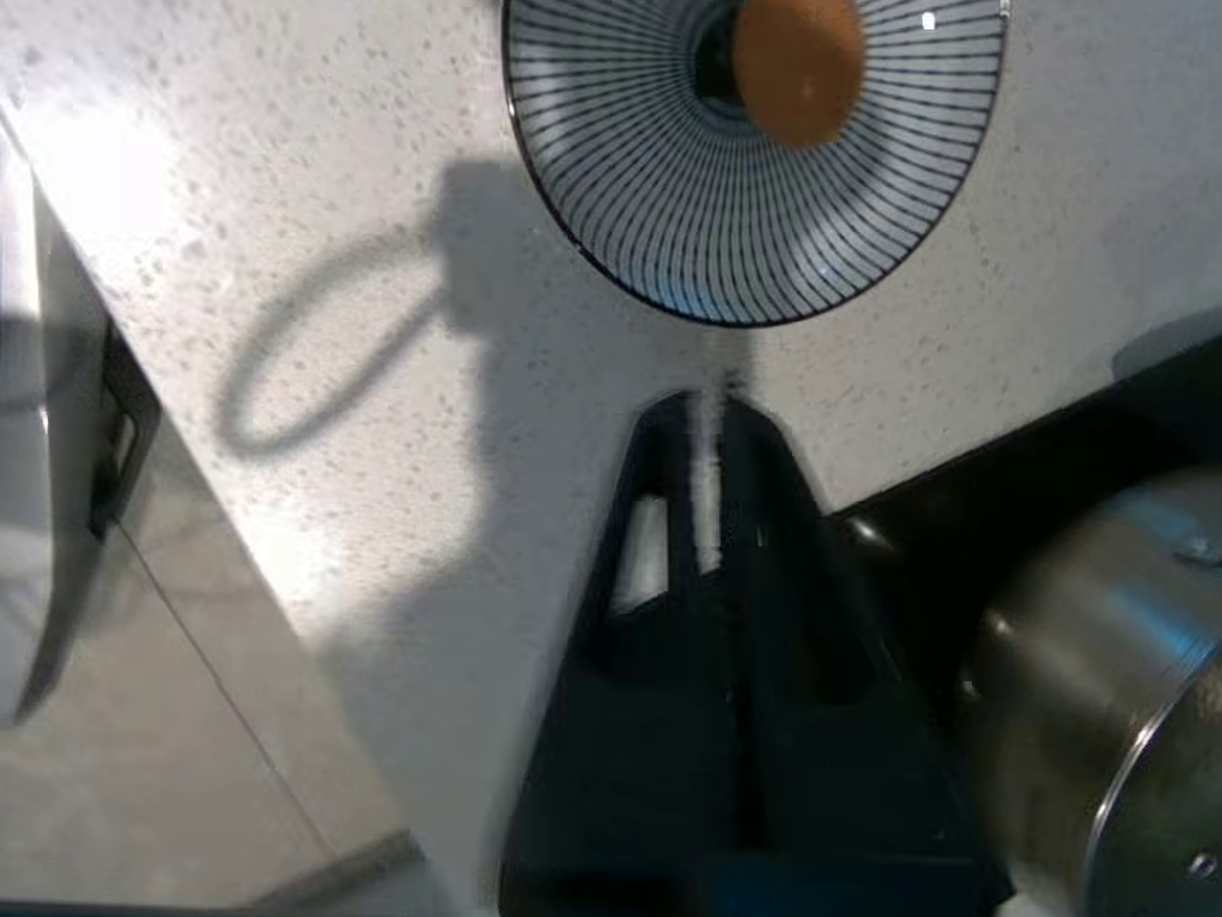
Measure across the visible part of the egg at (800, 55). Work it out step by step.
Physical size: about 4.3 cm
Opposite edges: (732, 55), (864, 55)
Size in the image = 864 - 732 = 132 px
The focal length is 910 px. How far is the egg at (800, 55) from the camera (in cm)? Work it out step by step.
Depth = focal length * physical size / size in the image = 910 * 4.3 / 132 = 29.6 cm
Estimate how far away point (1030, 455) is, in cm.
42.7
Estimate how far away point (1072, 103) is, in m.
0.377
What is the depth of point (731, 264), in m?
0.334
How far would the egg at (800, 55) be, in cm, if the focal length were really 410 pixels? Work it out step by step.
Depth = focal length * physical size / size in the image = 410 * 4.3 / 132 = 13.4 cm
